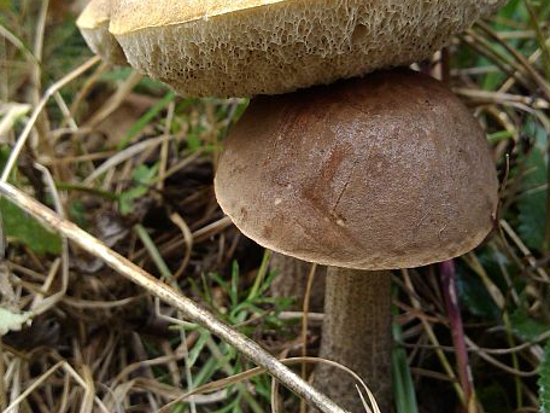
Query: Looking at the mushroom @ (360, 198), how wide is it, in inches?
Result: 2.4 in
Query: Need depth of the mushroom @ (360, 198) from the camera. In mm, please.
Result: 184 mm
